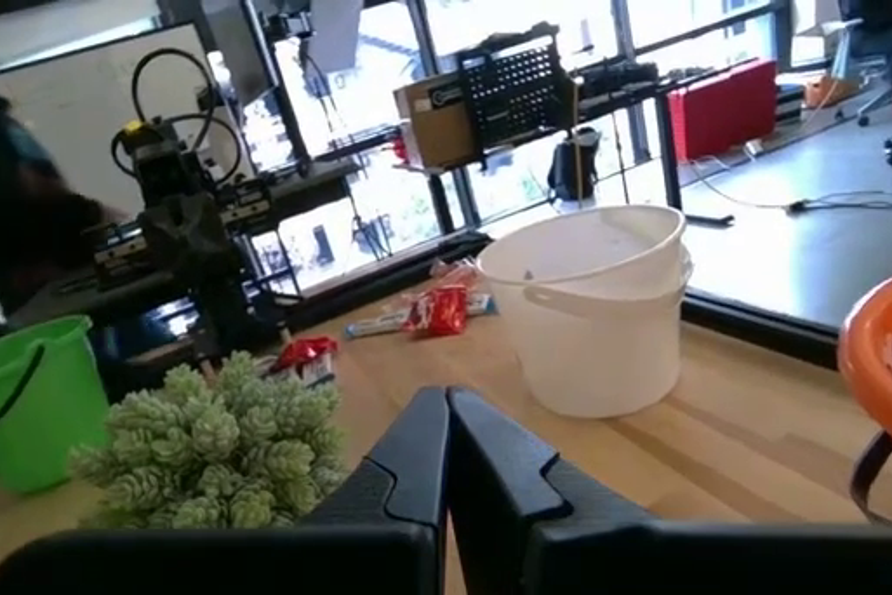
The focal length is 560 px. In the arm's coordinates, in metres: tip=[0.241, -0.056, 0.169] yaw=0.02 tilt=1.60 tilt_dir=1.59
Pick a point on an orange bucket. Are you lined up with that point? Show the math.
Orange bucket: at (891, 345)
Going straight down, the gripper lands: below the picture
Error right in the picture ≈ 0.145 m
Error up in the picture ≈ 0.079 m
Picture right, in the arm's axes = (cos(yaw), sin(yaw)) = (cos(0.02), sin(0.02)) = (1.000, 0.020)
Picture up, in the arm's axes = (-sin(yaw), cos(yaw)) = (-0.020, 1.000)
Move = error right · picture right + error up · picture up = 0.145 · (1.000, 0.020) + 0.079 · (-0.020, 1.000) = (0.143, 0.082) m
New position = tip + move = (0.241, -0.056) + (0.143, 0.082) = (0.384, 0.026) m
Distance to move = √(0.143² + 0.082²) = 0.165 m
Lined up (within 0.02 m)? 0.165 ≥ 0.02, so no
